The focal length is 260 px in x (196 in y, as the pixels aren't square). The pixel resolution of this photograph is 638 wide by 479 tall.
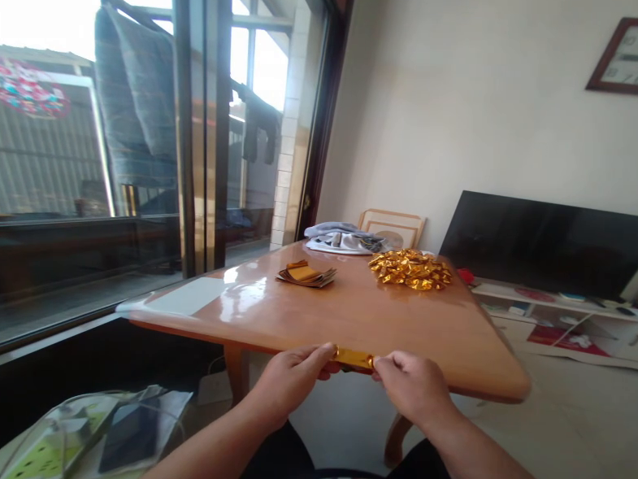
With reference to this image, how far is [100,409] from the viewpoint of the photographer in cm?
61.3

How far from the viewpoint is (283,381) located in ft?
0.906

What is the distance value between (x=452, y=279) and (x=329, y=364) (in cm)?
74.9

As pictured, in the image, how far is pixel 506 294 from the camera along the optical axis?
58.81 inches

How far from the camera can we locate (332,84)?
5.392ft

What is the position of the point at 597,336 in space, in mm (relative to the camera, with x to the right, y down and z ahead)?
(1960, 902, 1423)

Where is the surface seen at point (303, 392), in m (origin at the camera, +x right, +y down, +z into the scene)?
(-0.018, 0.231, 0.279)

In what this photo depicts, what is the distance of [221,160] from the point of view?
101.5 centimetres

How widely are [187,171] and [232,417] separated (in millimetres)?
1039

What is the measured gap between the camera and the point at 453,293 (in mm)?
791

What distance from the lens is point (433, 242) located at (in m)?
1.814

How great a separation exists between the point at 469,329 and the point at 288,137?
1790mm

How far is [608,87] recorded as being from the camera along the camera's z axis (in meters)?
1.296

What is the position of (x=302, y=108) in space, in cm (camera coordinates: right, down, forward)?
(-7.4, -104.1, 175.1)

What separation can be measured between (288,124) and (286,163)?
0.294 metres

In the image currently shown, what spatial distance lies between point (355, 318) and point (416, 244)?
4.915 ft

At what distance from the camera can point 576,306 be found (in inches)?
53.96

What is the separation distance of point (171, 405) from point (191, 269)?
67.8cm
